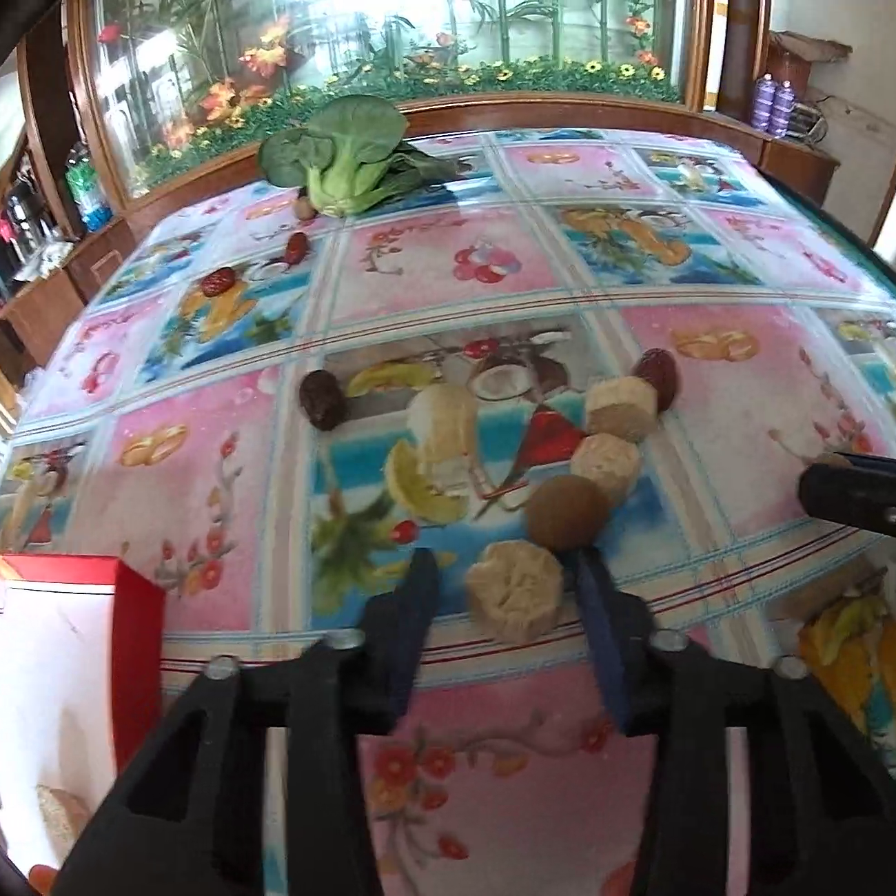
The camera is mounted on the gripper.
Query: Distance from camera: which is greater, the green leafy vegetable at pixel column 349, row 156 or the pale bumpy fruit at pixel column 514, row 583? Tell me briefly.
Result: The green leafy vegetable is further away.
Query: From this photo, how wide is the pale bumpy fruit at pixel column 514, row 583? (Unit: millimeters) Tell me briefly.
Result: About 25 mm, judging by the image.
